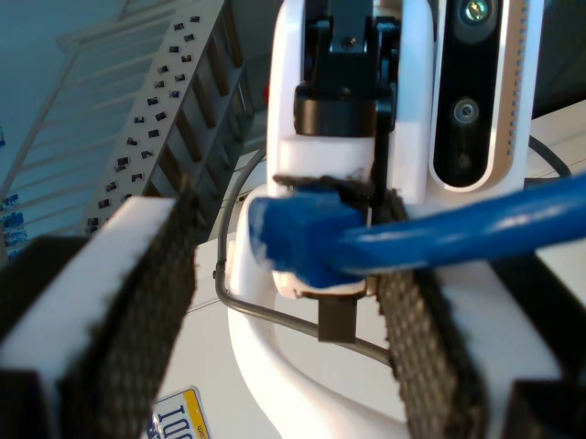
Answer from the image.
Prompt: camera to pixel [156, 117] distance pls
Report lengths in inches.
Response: 118 in

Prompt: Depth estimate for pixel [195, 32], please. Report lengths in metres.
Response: 3.01 m

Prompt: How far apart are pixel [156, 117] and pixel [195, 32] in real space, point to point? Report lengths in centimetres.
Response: 50 cm

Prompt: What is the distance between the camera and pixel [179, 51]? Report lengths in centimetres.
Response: 299 cm

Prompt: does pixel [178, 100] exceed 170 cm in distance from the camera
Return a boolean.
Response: True

